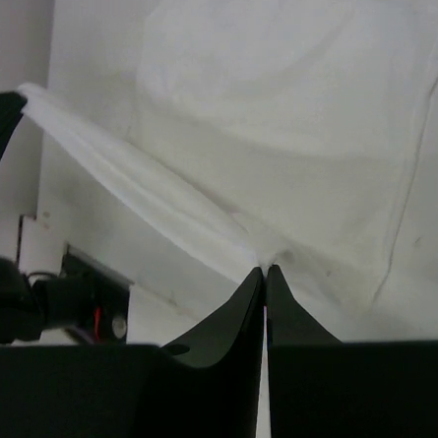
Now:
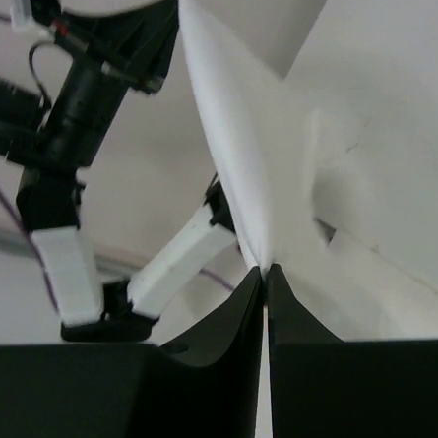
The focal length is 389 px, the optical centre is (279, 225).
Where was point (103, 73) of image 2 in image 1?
moved
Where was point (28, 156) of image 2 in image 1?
moved
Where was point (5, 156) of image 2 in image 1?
moved
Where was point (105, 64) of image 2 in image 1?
moved
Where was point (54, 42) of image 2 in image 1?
moved
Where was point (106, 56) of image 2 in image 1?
moved
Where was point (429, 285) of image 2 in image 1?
hidden
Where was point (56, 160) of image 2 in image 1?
moved
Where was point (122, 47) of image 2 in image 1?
moved
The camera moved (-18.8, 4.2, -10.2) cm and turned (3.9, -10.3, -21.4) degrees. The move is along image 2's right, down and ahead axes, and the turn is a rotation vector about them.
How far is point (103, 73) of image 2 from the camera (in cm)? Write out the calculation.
Match in image 1: it moved, so can't triangulate
Depth ≈ 36.9 cm
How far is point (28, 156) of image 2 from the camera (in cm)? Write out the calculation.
Match in image 1: it moved, so can't triangulate
Depth ≈ 38.0 cm
